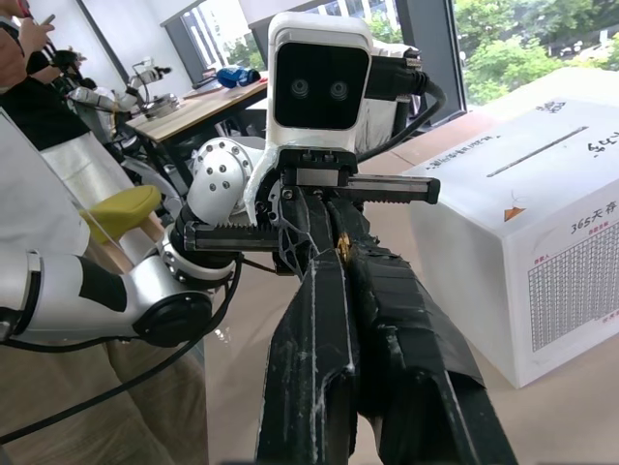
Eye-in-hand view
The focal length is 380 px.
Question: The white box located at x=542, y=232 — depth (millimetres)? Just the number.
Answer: 225

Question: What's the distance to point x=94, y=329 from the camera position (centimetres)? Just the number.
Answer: 30.4

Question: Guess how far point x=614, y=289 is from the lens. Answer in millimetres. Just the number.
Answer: 266

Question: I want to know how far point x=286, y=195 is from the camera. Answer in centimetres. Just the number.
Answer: 15.6

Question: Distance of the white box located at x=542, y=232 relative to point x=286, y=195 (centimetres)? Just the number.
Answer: 16.5

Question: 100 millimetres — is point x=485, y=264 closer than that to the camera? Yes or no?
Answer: no

